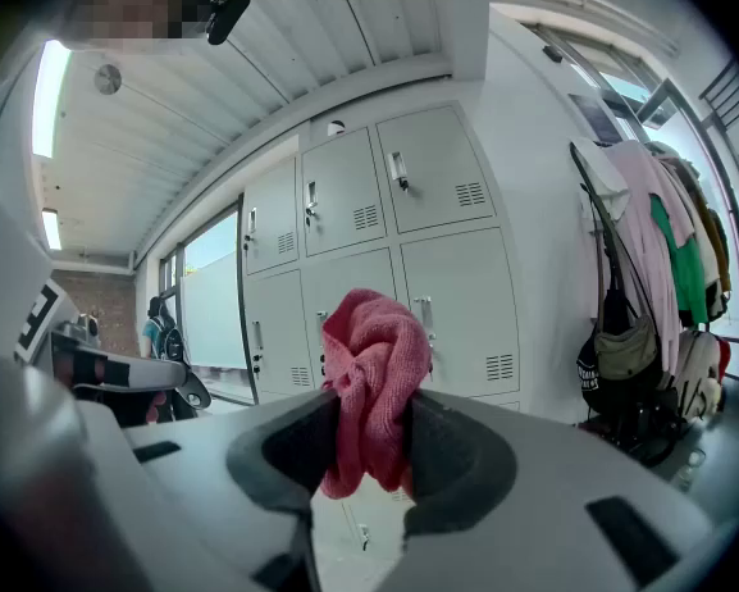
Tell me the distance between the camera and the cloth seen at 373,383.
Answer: 3.3 inches
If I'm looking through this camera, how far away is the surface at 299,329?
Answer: 23.1 inches
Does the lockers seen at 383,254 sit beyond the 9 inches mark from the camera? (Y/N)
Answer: Y
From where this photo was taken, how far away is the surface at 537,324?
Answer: 28.2 inches
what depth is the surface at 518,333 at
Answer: 15.7 inches
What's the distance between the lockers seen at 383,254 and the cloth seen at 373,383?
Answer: 17.8 inches
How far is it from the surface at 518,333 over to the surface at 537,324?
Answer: 20.5 inches
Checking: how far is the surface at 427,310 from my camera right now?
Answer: 18.5 inches
